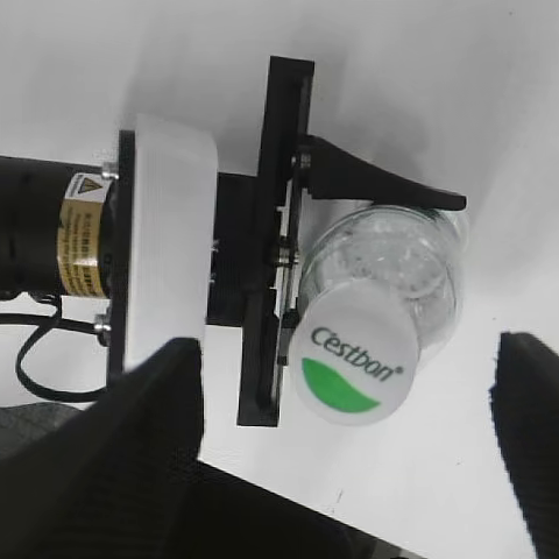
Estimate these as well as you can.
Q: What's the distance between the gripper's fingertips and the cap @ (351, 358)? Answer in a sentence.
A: It measures 0.014 metres.
